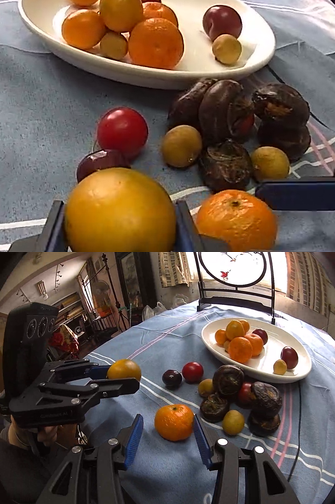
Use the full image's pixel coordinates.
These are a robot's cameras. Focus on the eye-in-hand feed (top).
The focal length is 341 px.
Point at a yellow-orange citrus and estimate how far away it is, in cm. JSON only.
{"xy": [121, 222], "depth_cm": 9.5}
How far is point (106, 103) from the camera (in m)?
0.250
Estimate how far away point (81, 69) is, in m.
0.273
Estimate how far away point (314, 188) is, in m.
0.150
